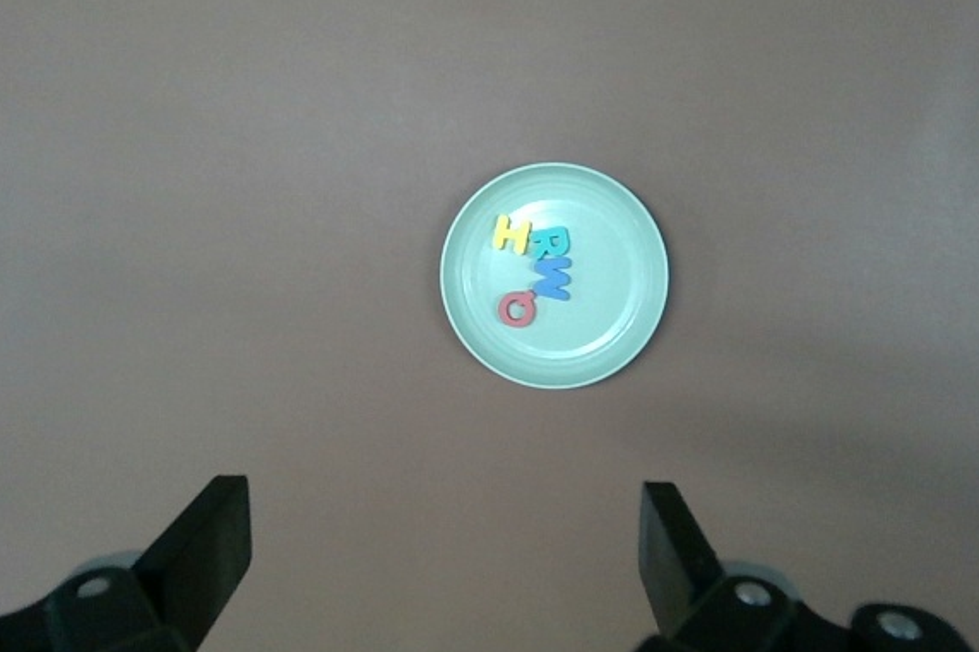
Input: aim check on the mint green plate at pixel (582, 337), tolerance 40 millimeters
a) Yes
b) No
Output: b)
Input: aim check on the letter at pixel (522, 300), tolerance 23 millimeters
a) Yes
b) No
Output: b)
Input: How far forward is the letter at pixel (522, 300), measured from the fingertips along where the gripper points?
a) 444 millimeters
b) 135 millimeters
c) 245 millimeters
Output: a)
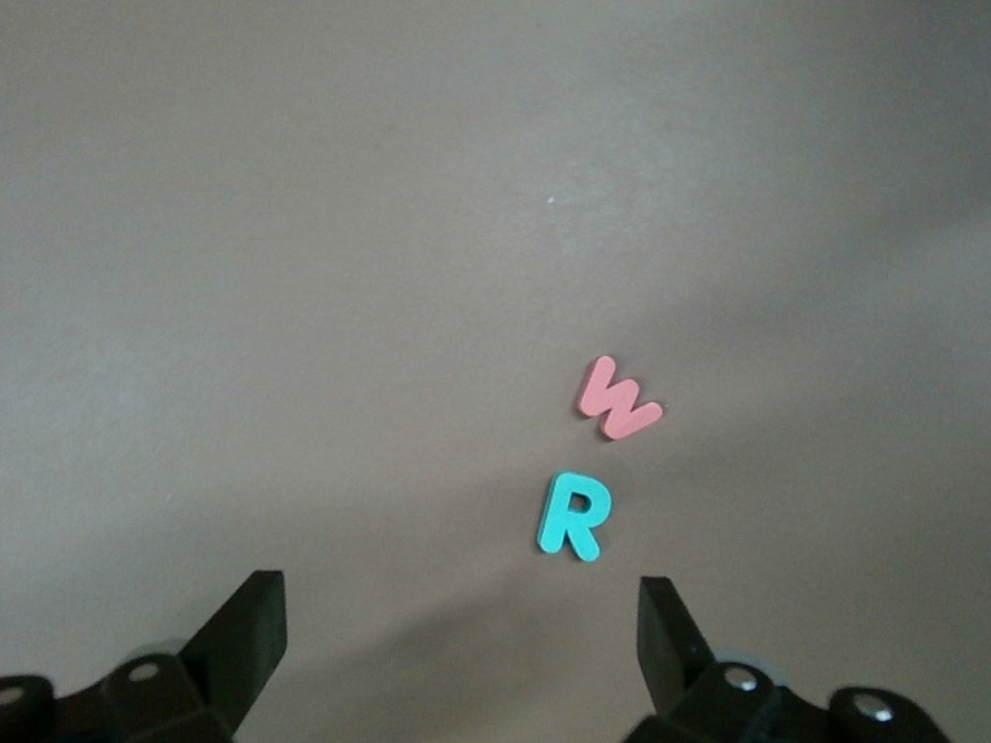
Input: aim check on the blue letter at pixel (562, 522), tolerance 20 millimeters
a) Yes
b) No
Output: b)
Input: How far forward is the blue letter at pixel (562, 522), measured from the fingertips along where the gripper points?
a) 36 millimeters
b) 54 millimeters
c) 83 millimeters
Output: c)
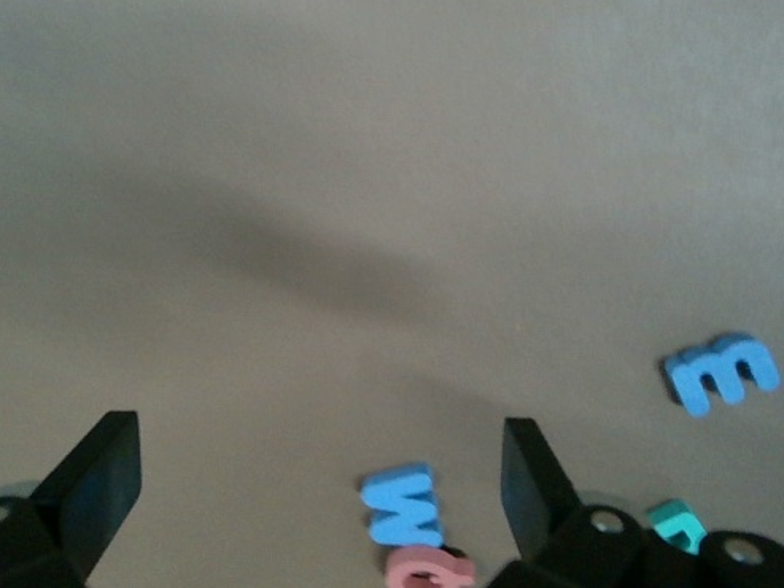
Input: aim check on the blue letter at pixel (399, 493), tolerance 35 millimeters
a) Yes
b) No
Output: b)
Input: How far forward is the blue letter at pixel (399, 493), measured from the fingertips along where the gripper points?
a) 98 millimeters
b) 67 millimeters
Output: a)
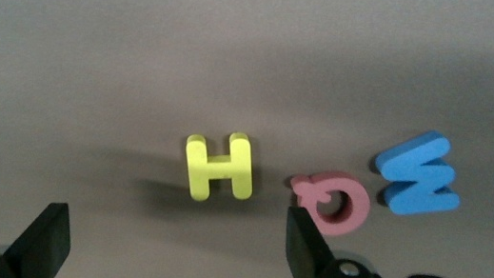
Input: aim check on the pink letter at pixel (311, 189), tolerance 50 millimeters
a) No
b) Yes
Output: a)
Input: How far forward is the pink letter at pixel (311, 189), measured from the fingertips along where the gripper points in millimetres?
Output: 11 millimeters
